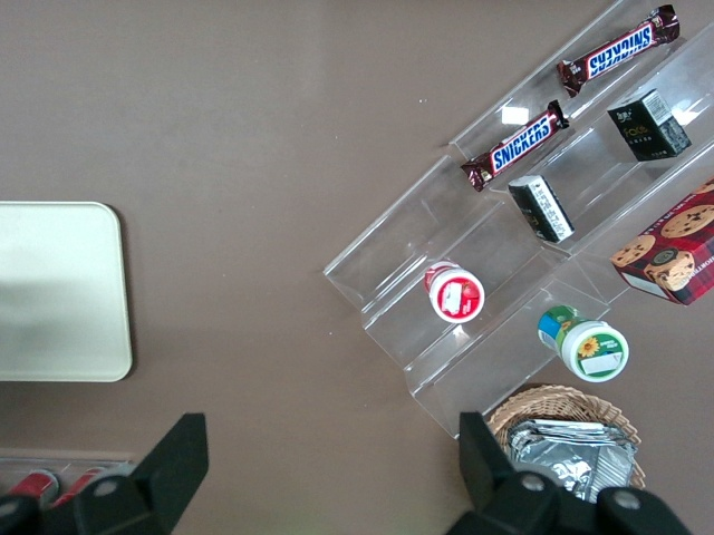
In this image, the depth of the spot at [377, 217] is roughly 590 millimeters.
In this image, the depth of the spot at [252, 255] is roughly 602 millimeters.
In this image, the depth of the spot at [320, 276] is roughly 606 millimeters.
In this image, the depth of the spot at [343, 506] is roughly 662 millimeters.
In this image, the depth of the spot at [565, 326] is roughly 400 millimeters.
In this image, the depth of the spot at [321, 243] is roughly 598 millimeters.
